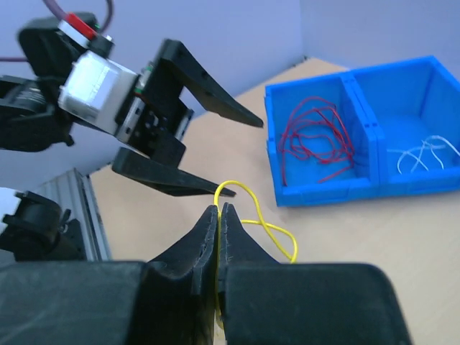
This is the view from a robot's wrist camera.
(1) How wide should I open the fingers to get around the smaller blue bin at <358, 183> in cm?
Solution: 15.2 centimeters
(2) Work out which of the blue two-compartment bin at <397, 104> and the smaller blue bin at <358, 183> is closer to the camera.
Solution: The smaller blue bin
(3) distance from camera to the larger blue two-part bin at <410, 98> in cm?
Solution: 54.3 centimeters
